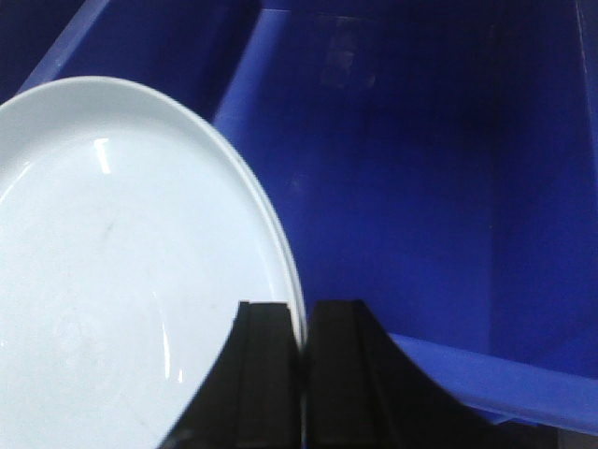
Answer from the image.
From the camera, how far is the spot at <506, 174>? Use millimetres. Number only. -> 405
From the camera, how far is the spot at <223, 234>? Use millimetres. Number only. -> 148
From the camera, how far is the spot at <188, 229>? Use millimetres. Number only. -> 153
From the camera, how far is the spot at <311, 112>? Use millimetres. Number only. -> 507
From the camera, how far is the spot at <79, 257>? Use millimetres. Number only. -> 165
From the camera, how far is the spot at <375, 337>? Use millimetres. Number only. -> 95
